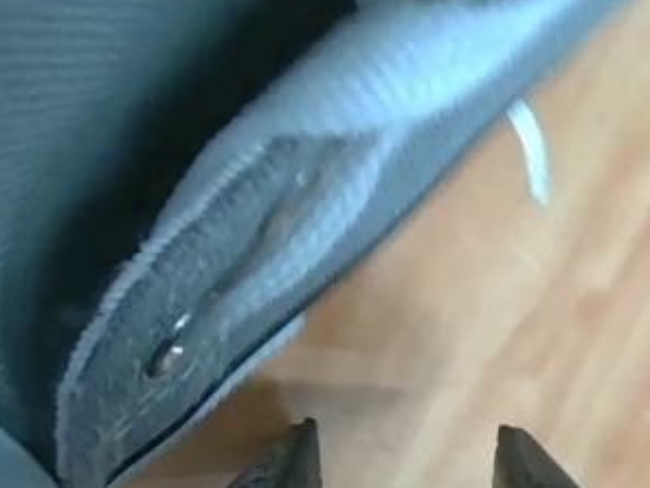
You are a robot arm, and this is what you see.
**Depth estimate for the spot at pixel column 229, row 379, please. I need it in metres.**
Roughly 0.138 metres.

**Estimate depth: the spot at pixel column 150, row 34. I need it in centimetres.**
Roughly 11.3 centimetres.

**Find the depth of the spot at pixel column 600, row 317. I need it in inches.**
Roughly 6.9 inches.

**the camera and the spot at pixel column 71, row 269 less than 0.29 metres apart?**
Yes.

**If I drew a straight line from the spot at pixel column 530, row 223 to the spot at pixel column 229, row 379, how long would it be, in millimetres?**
Roughly 56 millimetres.

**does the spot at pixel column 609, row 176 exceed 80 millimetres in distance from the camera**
Yes.

